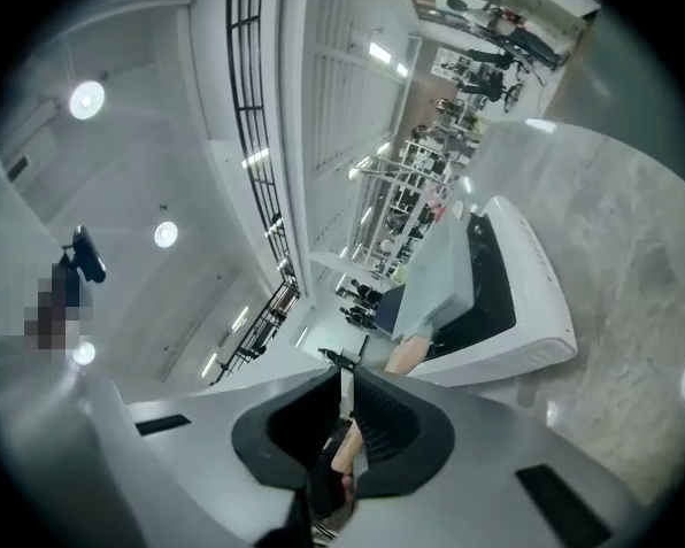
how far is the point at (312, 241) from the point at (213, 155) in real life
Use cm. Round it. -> 290 cm
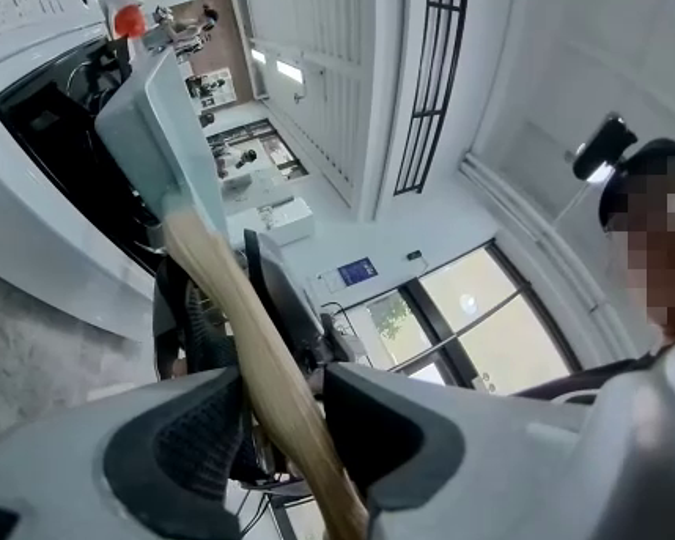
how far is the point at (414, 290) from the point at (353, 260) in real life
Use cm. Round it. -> 92 cm
